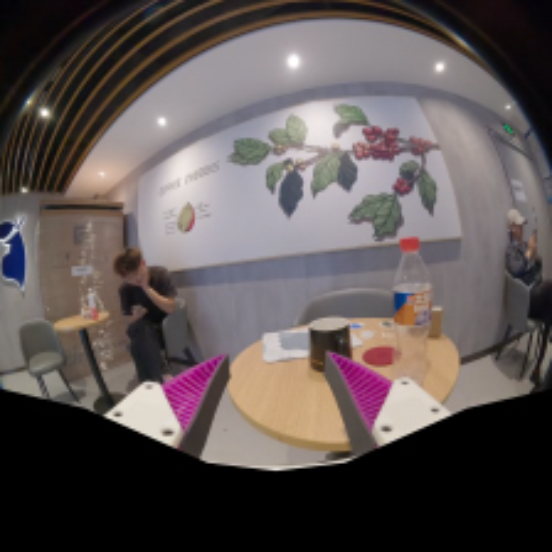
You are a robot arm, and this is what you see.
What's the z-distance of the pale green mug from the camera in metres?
I can't tell, because I don't see any pale green mug.
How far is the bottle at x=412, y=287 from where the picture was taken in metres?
0.24 m
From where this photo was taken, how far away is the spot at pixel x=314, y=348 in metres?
0.40 m
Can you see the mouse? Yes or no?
no
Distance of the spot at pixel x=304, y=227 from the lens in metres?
1.43 m
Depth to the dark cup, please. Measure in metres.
0.39 m
